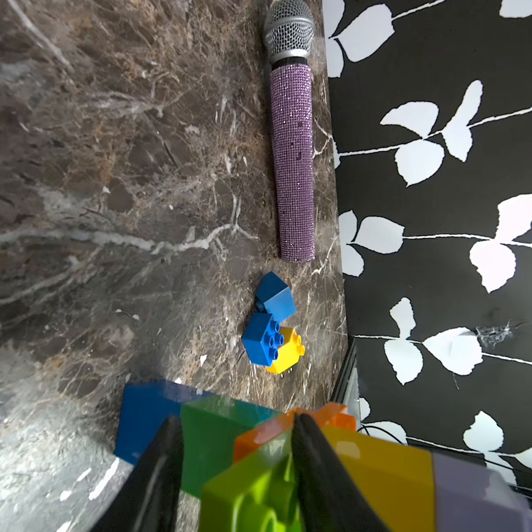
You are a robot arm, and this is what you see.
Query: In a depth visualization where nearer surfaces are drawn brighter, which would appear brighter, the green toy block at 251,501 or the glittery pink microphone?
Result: the green toy block
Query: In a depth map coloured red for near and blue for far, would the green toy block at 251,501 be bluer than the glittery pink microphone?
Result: no
